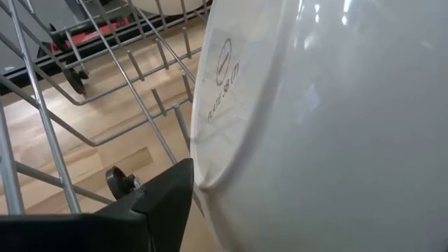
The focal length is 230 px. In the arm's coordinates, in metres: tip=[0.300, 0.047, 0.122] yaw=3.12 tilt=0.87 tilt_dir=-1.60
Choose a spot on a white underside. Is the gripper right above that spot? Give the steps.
White underside: at (336, 126)
Going straight down, the gripper lands at: (235, 214)
Error right in the image: about 0.018 m
Error up in the image: about -0.009 m (measured parallel to the ground, though from here the point appears above the landing spot)
Image right, in the arm's axes = (cos(yaw), sin(yaw)) = (cos(3.12), sin(3.12)) = (-1.000, 0.022)
Image up, in the arm's axes = (-sin(yaw), cos(yaw)) = (-0.022, -1.000)
Move = error right * image right + error up * image up = 0.018 * (-1.000, 0.022) + (-0.009) * (-0.022, -1.000) = (-0.018, 0.009) m
Target = tip + move = (0.300, 0.047) + (-0.018, 0.009) = (0.282, 0.056) m
Length of the move = sqrt((-0.018)^2 + 0.009^2) = 0.02012 m
Lined up (within 0.02 m)? 0.02012 >= 0.02, so no
